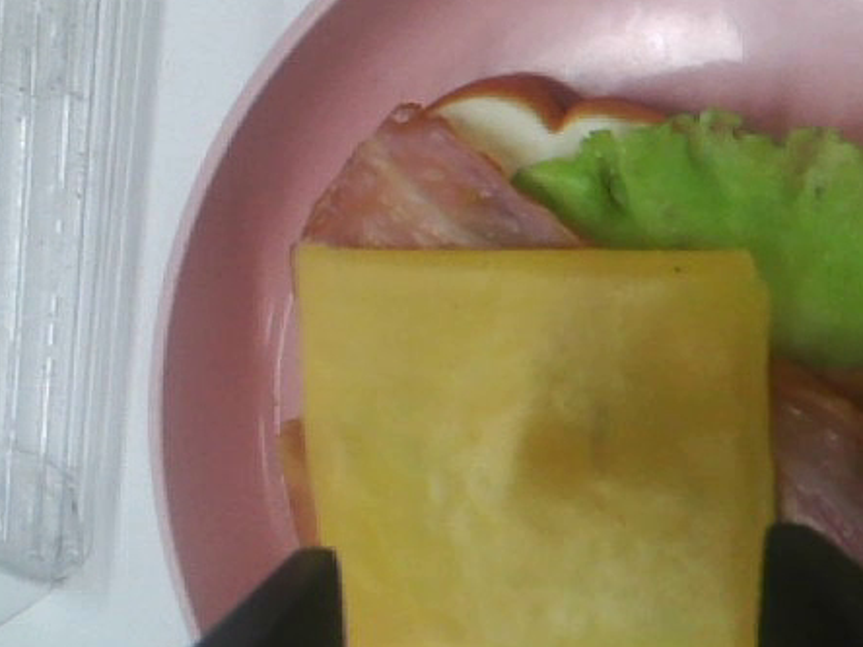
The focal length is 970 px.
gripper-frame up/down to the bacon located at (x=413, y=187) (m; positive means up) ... 0.039
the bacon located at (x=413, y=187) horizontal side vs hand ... left
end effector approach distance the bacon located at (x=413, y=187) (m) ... 0.065
